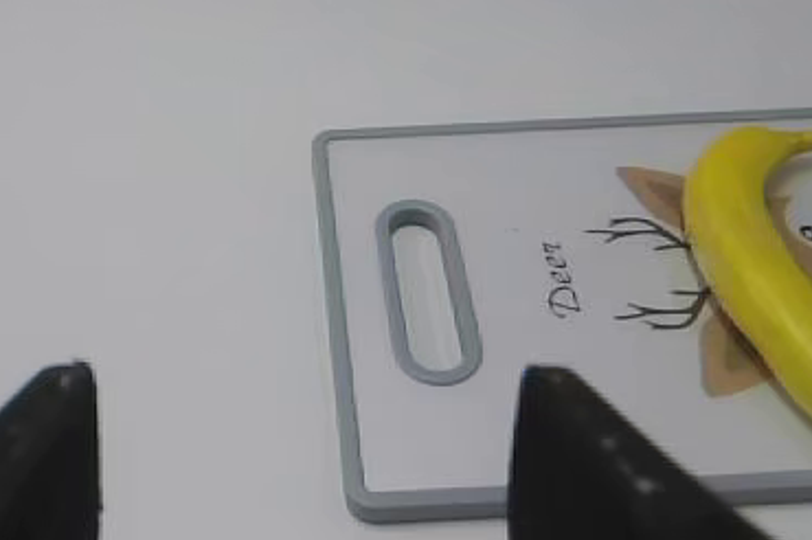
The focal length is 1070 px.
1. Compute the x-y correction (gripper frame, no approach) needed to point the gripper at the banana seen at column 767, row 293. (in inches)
The sideways and vertical offset from the gripper's axis to the banana seen at column 767, row 293 is 8.1 in to the right and 5.7 in down.
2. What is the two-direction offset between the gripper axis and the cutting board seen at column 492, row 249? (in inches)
It's 3.9 in to the right and 6.2 in down.
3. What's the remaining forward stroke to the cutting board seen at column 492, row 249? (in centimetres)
Roughly 38.6 cm.
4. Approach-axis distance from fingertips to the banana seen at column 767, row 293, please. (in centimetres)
31.8 cm in the pointing direction.
